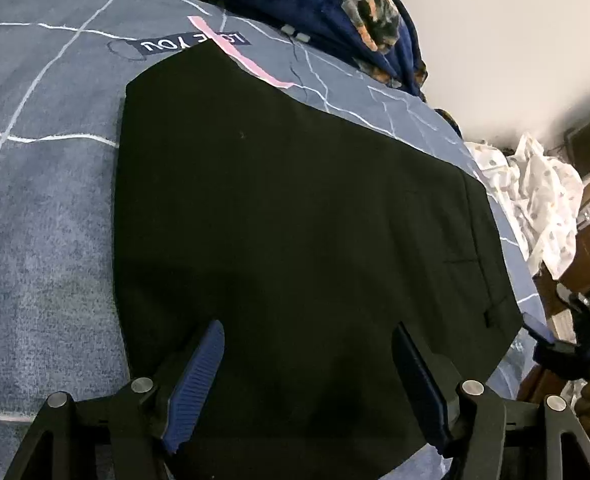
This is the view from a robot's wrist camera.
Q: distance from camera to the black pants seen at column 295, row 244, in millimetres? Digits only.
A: 145
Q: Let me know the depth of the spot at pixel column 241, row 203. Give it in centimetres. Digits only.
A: 13.7
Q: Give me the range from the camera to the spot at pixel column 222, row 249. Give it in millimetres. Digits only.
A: 125
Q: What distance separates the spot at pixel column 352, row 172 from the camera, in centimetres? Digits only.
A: 18.3
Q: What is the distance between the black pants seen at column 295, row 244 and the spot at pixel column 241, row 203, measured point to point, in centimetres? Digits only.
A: 3.1
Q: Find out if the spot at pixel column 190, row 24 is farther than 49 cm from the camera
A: Nope
